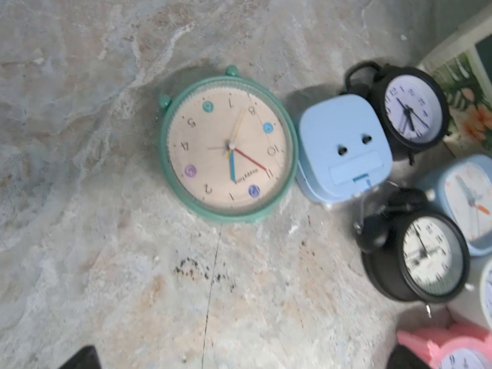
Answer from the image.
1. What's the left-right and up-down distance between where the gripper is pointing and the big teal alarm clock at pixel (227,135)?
Left: 0.015 m; up: 0.000 m.
